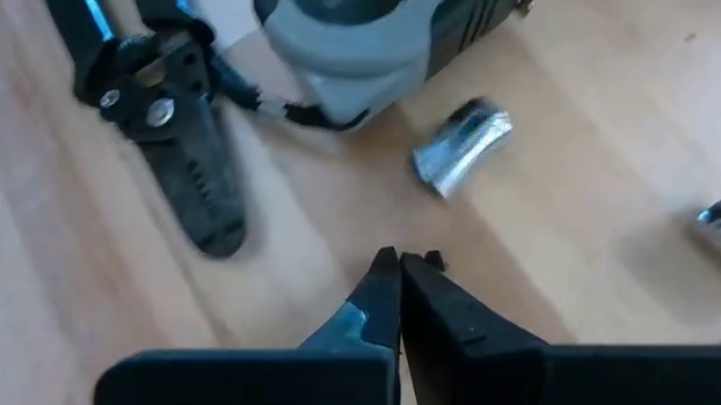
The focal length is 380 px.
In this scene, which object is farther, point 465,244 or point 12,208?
point 12,208

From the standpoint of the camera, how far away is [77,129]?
133 mm

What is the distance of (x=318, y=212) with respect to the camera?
0.382ft

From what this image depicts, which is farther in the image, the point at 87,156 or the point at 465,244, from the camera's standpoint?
the point at 87,156

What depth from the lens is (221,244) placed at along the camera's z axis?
10.9cm

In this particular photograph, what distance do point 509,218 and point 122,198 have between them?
0.12 meters

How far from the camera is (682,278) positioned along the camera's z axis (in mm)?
100

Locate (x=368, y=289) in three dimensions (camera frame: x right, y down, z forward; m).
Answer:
(0.002, 0.019, 0.079)

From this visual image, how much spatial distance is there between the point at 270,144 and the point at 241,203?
0.075ft

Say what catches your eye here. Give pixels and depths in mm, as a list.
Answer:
- flat-lying black-handled pliers (172, 133): 116 mm

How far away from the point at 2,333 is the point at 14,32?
0.11 meters

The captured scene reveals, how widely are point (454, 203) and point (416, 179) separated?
0.01 m

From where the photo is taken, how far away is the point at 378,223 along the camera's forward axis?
0.11m

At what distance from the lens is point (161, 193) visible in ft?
0.41

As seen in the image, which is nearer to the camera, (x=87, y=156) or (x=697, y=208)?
(x=697, y=208)

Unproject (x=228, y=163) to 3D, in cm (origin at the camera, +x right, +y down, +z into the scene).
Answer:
(-4.0, -1.2, 11.4)

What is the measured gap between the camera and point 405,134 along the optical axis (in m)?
0.12

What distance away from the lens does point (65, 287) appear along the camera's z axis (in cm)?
12.2
